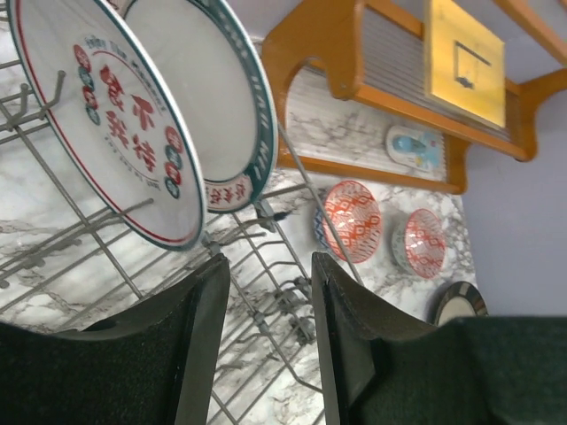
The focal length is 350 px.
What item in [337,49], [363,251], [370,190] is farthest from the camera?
[370,190]

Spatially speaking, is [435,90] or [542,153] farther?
[542,153]

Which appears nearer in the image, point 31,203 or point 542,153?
point 31,203

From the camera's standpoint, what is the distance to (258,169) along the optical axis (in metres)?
0.264

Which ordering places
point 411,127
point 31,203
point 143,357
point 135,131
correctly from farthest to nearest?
point 411,127, point 31,203, point 135,131, point 143,357

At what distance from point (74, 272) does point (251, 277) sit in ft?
0.650

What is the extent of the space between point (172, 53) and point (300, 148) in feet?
0.967

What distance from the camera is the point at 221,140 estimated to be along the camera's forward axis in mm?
279

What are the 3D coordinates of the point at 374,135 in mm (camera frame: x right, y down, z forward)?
(159, -149, 630)

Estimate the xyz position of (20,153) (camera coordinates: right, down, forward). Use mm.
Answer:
(-247, -59, 319)

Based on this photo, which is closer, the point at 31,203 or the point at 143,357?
the point at 143,357

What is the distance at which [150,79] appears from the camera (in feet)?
0.568

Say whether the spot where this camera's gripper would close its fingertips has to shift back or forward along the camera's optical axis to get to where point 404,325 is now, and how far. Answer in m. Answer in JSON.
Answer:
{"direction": "back", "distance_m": 0.077}

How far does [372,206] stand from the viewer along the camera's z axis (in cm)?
52.7

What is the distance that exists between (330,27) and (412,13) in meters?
0.154

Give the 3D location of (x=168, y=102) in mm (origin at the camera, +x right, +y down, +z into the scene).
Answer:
(-61, -59, 177)

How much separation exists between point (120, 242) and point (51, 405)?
34.9 centimetres

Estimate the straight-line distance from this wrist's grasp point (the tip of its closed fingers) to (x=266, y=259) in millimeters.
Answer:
320

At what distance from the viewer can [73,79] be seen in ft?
0.806

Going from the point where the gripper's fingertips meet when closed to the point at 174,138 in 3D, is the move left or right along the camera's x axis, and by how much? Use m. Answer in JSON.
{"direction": "left", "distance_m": 0.056}

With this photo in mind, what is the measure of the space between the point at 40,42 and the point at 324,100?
40.6 centimetres

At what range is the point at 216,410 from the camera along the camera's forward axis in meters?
0.402

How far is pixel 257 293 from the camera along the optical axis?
0.448 m

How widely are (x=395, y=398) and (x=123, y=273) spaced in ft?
1.126

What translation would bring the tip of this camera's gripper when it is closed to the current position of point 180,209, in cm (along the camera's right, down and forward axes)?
(-6.7, -2.4, 9.2)

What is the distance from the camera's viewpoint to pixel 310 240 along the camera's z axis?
514 mm

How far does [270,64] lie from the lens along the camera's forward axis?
47.4 centimetres
